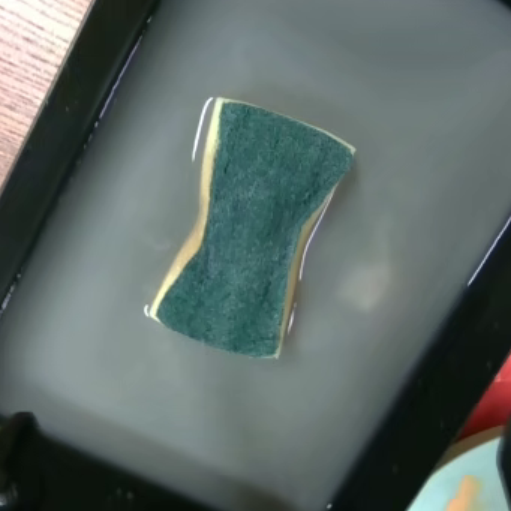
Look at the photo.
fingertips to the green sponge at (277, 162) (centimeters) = 10.4
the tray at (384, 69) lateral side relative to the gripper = right
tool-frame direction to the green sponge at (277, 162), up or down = up
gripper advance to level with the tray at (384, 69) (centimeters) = 14.2
